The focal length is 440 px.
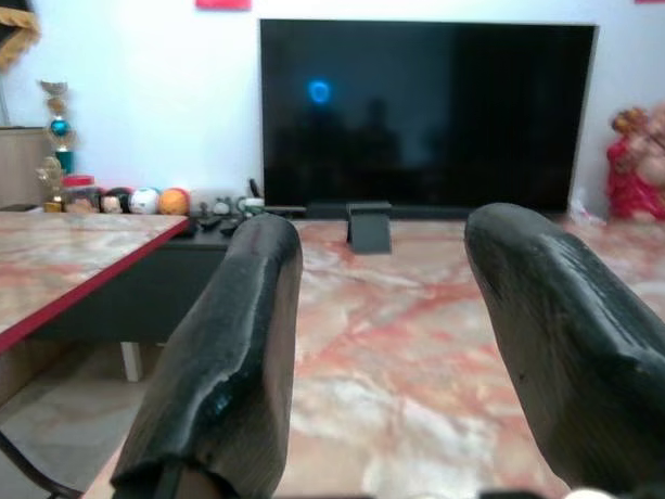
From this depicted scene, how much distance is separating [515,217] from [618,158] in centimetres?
153.4

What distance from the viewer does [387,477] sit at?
255 mm

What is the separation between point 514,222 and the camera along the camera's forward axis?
0.278ft

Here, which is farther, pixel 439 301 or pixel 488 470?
pixel 439 301

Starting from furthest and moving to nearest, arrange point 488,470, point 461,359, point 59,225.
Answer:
point 59,225 > point 461,359 > point 488,470

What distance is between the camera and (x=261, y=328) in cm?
6.2

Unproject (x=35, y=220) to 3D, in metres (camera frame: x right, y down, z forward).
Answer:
(-0.626, -0.061, 0.897)

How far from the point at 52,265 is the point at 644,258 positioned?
898 mm

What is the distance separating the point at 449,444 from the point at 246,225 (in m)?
0.247

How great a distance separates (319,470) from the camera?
0.859 feet

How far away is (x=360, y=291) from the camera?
1.746ft

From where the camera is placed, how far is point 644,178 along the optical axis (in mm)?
1318

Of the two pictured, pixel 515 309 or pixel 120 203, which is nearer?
pixel 515 309

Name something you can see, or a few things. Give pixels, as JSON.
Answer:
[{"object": "large black television screen", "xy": [423, 112]}]

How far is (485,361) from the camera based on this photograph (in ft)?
1.236

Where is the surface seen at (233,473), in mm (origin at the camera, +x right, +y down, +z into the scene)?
(-15, 33, 64)

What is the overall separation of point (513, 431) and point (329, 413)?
127 mm

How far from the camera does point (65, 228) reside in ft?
2.785
